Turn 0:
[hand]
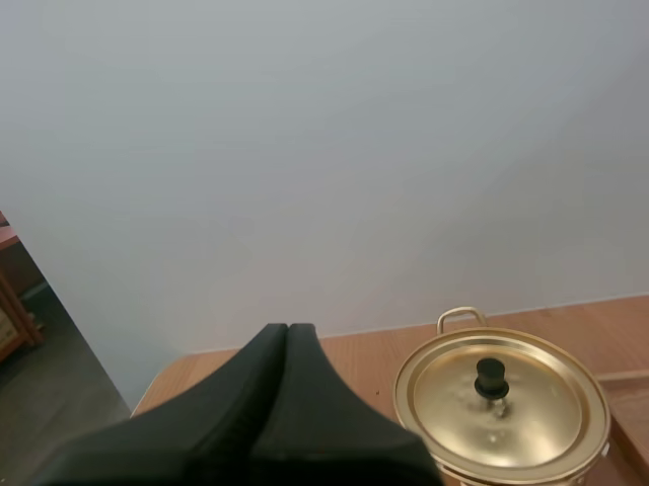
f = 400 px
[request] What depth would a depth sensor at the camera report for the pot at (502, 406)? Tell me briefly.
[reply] Roughly 0.322m from the viewpoint.
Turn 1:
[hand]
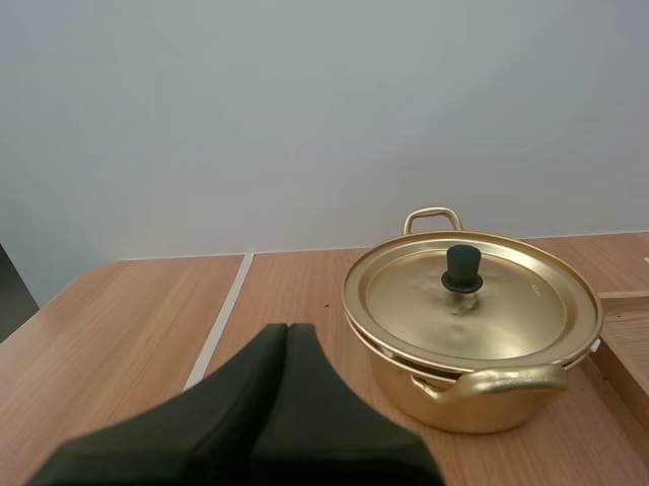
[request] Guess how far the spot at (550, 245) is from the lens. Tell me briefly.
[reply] About 0.462m.
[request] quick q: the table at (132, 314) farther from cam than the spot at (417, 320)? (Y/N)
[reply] Y.
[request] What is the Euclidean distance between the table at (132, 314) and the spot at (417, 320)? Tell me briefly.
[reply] About 0.311m apart.
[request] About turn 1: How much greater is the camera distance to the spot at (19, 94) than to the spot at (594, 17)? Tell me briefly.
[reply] The spot at (19, 94) is 0.058m farther back.
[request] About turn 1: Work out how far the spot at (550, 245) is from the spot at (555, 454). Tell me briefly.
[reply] My estimate is 0.283m.
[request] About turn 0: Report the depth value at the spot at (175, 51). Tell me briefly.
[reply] It's about 0.414m away.
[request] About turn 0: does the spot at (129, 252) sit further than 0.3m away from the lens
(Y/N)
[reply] Y.
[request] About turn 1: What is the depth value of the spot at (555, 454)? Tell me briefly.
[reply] Maybe 0.240m.
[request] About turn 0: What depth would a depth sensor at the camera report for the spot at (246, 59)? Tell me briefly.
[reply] Its depth is about 0.415m.
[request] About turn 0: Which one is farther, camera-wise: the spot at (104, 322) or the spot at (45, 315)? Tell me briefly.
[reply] The more distant is the spot at (45, 315).
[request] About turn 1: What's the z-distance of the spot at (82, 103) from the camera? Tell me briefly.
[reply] Approximately 0.426m.
